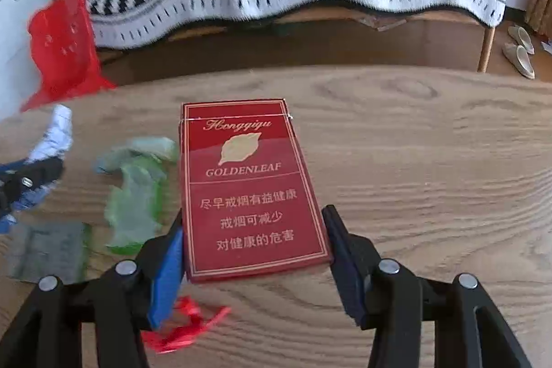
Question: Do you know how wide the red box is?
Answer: Roughly 5.2 centimeters.

